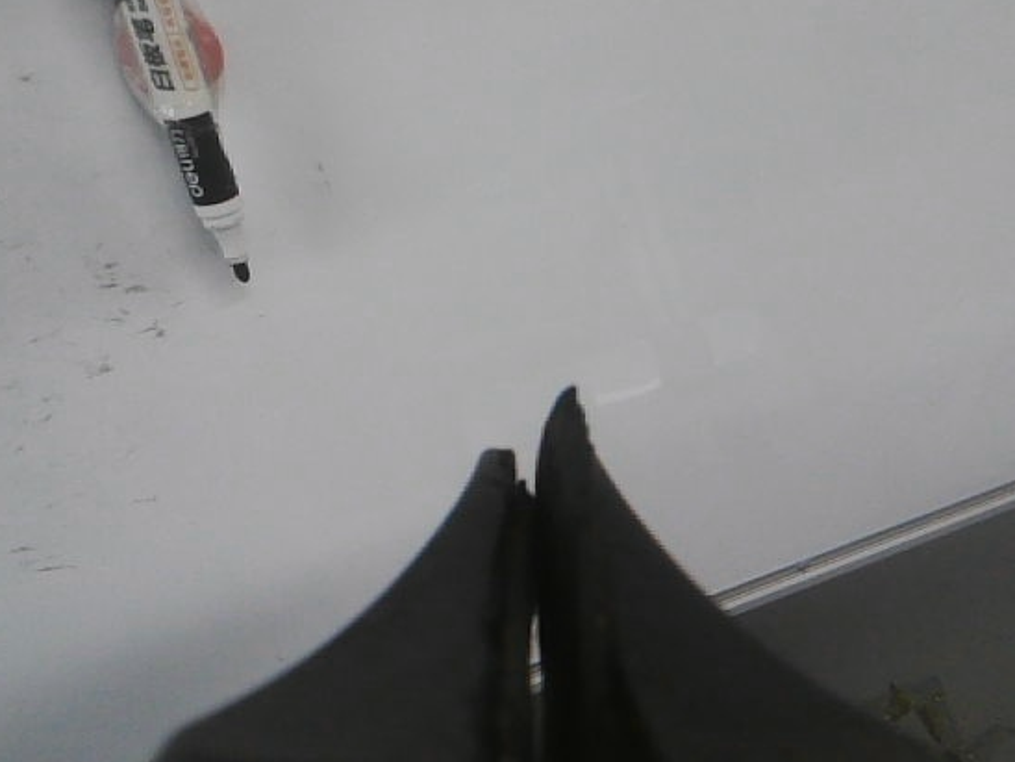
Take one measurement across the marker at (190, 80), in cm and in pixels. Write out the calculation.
Real size ≈ 2.6 cm
Endpoints: (140, 101), (221, 68)
Size in pixels = √((221 - 140)² + (101 - 68)²) = 87 px
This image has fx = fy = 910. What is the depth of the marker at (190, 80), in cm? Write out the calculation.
Distance from the camera = focal length × real size / size in pixels = 910 × 2.6 / 87 = 27.2 cm
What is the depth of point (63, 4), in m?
0.28
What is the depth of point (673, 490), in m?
0.42
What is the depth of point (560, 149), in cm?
33.7
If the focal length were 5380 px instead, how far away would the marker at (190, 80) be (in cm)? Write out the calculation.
Distance from the camera = focal length × real size / size in pixels = 5380 × 2.6 / 87 = 160.8 cm
